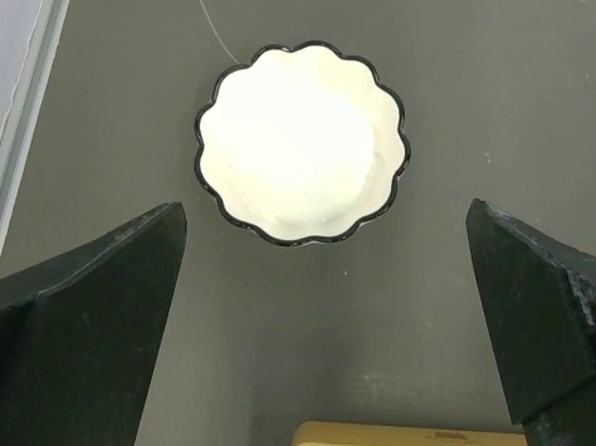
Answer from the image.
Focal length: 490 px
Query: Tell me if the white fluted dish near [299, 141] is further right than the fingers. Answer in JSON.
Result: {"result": false}
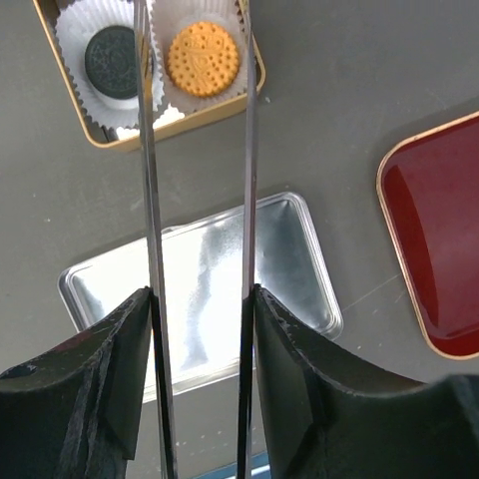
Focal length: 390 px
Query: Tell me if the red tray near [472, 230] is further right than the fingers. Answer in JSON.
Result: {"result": true}
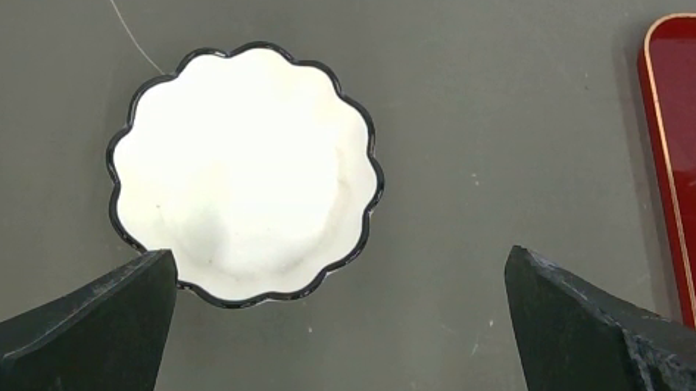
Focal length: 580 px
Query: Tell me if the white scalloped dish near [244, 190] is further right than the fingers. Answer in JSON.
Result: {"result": false}
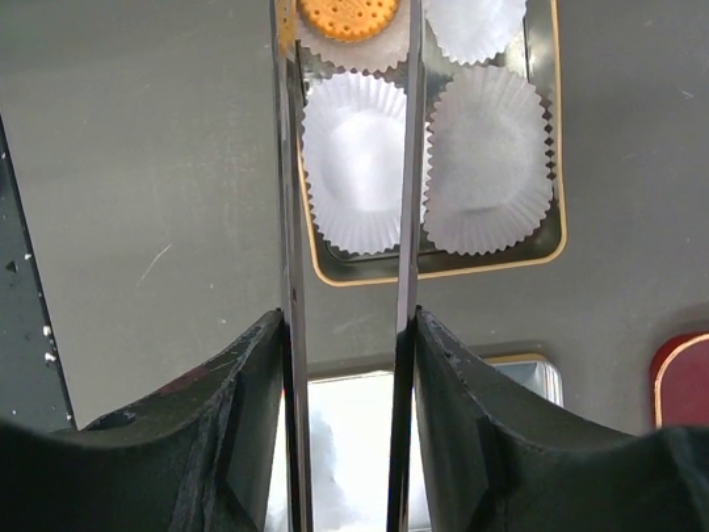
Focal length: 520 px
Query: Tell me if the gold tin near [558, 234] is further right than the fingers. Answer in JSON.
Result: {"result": true}
